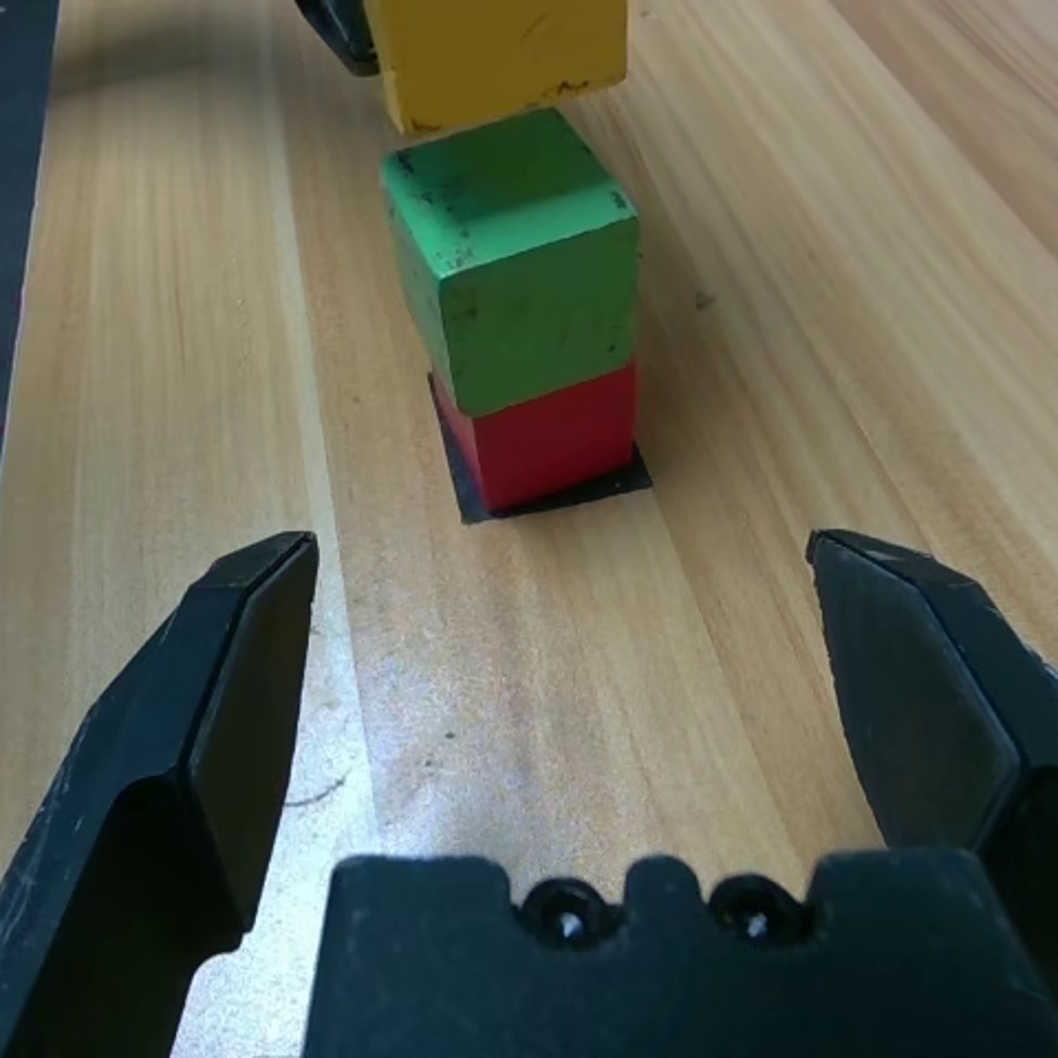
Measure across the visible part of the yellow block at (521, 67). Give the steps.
Actual size ≈ 3.9 cm
Opposite edges: (382, 67), (624, 67)
Size in pixels = 624 − 382 = 242 px
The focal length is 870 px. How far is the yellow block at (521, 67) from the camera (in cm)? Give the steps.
Depth = focal length × actual size / size in pixels = 870 × 3.9 / 242 = 14.0 cm
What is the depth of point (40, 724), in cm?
19.7
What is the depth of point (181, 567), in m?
0.22
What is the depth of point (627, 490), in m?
0.22
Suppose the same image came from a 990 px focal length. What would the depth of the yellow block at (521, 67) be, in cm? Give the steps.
Depth = focal length × actual size / size in pixels = 990 × 3.9 / 242 = 16.0 cm
